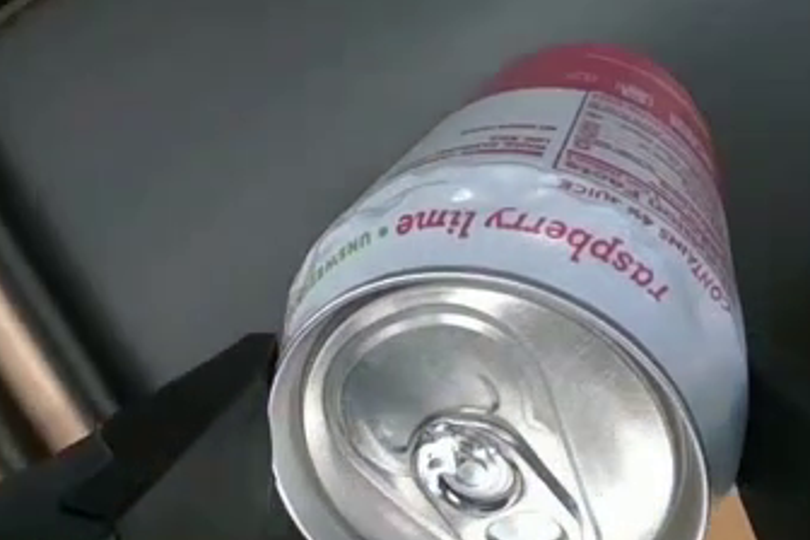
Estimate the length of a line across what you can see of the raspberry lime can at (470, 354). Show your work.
True size ≈ 5.8 cm
Endpoints: (274, 371), (743, 332)
Apparent size = √((743 − 274)² + (371 − 332)²) = 471 px
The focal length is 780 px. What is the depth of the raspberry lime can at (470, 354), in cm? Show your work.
Distance = focal length × true size ÷ apparent size = 780 × 5.8 ÷ 471 = 9.6 cm
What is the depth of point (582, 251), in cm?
9.0
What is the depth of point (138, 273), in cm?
35.3
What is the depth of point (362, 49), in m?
0.326
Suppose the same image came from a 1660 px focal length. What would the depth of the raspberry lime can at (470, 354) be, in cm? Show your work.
Distance = focal length × true size ÷ apparent size = 1660 × 5.8 ÷ 471 = 20.4 cm
